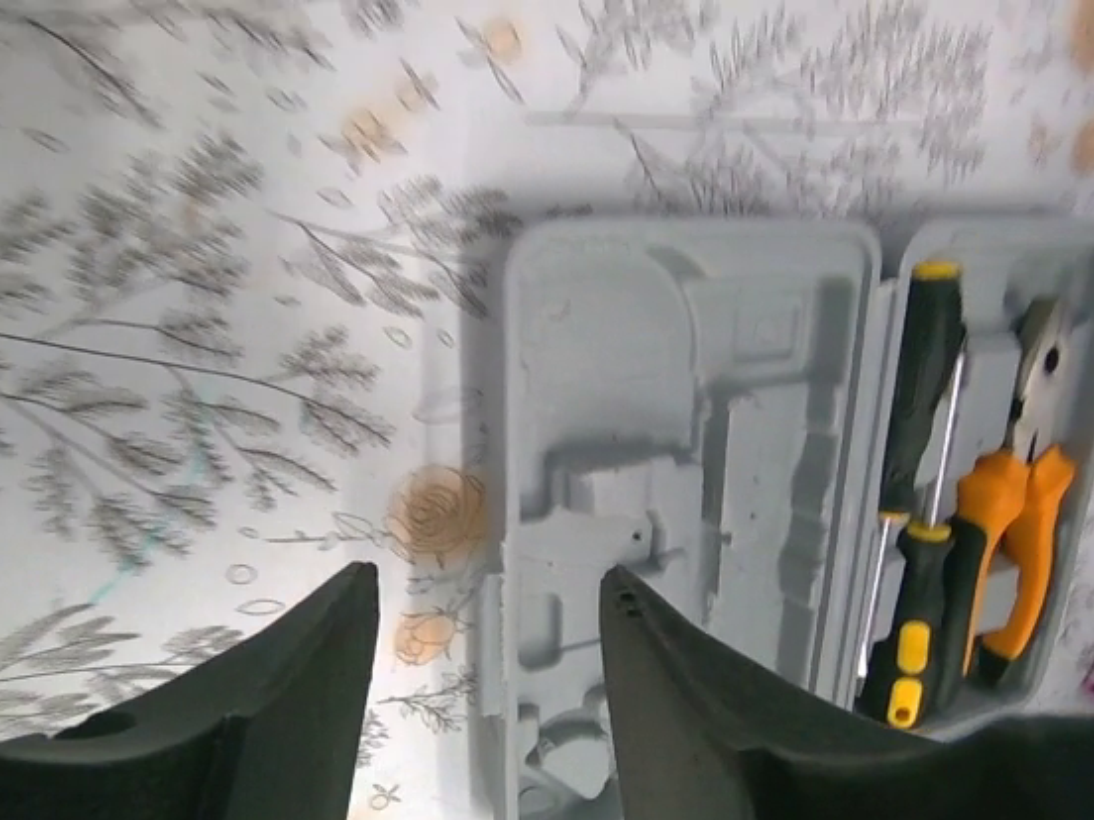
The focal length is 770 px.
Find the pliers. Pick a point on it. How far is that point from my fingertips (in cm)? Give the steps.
Where the fingertips would meet: at (484, 581), depth ~ 14.9 cm
Pliers: at (1011, 494), depth ~ 27.8 cm
Forward = object depth - fingertip depth = 27.8 - 14.9 = 12.9 cm
Right of the fingertips ~ 18.9 cm
Down from the fingertips ~ -1.5 cm
Straight-line distance = sqrt(forward**2 + right**2 + down**2) = sqrt(12.9**2 + 18.9**2 + (-1.5)**2) = 22.9 cm
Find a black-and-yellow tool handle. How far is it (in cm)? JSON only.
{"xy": [902, 678], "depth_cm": 28.5}
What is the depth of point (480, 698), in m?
0.243
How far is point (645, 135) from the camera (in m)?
0.210
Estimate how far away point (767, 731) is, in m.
0.072
